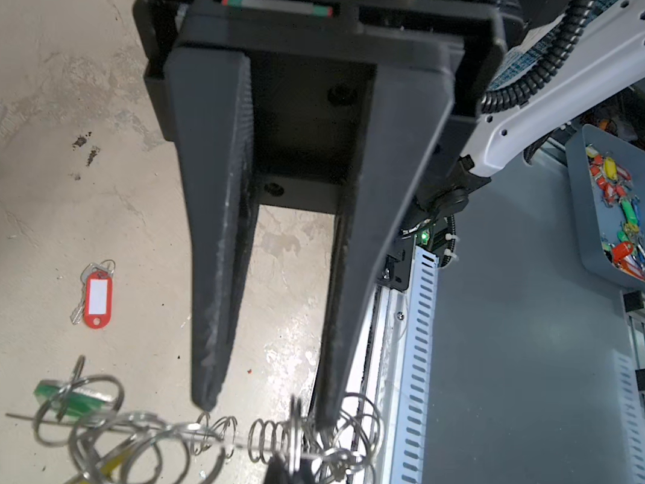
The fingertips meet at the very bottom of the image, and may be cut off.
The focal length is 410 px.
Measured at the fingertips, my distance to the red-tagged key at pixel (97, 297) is 0.326 m.
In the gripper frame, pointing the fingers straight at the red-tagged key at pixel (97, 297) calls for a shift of 0.168 m left and 0.119 m down.
